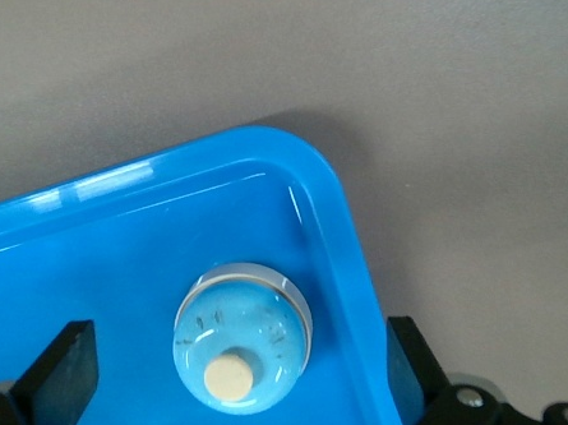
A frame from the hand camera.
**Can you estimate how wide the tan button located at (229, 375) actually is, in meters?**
About 0.020 m across.

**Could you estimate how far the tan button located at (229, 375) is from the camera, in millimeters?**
The tan button located at (229, 375) sits about 198 mm away.

